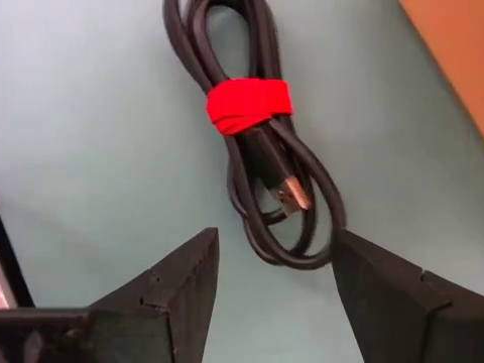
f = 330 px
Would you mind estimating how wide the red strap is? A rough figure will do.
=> about 18 mm
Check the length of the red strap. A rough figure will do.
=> about 31 mm
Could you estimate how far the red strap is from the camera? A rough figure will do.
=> about 117 mm
